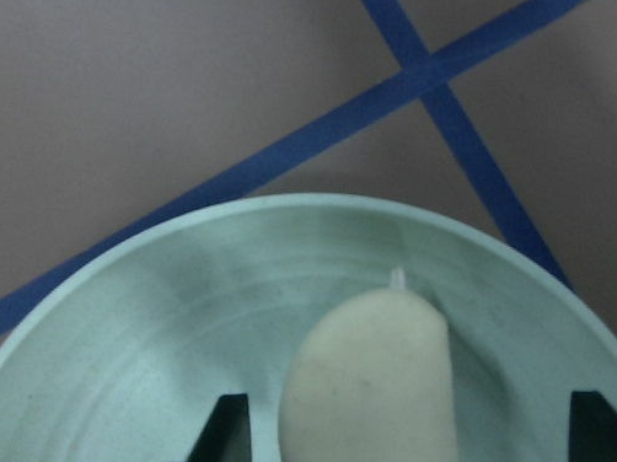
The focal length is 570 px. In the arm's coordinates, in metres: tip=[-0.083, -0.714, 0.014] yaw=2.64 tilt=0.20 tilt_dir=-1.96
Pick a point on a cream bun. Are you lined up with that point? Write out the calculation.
Cream bun: pixel (371, 395)
Going straight down, the gripper lands at: (406, 409)
Gap right in the image ~ -0.008 m
Gap up in the image ~ 0.011 m
Image right, in the arm's axes = (cos(yaw), sin(yaw)) = (cos(2.64), sin(2.64)) = (-0.877, 0.481)
Image up, in the arm's axes = (-sin(yaw), cos(yaw)) = (-0.481, -0.877)
Move = gap right * image right + gap up * image up = -0.008 * (-0.877, 0.481) + 0.011 * (-0.481, -0.877) = (0.002, -0.013) m
Target = tip + move = (-0.083, -0.714) + (0.002, -0.013) = (-0.081, -0.727) m
Length of the move = sqrt(0.002**2 + (-0.013)**2) = 0.013 m
Lined up (within 0.02 m)? 0.013 < 0.02, so yes
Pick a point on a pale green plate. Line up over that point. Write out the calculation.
Pale green plate: pixel (113, 364)
Going straight down, the gripper lands at: (406, 409)
Gap right in the image ~ -0.083 m
Gap up in the image ~ 0.014 m
Image right, in the arm's axes = (cos(yaw), sin(yaw)) = (cos(2.64), sin(2.64)) = (-0.877, 0.481)
Image up, in the arm's axes = (-sin(yaw), cos(yaw)) = (-0.481, -0.877)
Move = gap right * image right + gap up * image up = -0.083 * (-0.877, 0.481) + 0.014 * (-0.481, -0.877) = (0.066, -0.052) m
Target = tip + move = (-0.083, -0.714) + (0.066, -0.052) = (-0.017, -0.766) m
Length of the move = sqrt(0.066**2 + (-0.052)**2) = 0.084 m
Lined up already (within 0.02 m)? 0.084 >= 0.02, so no
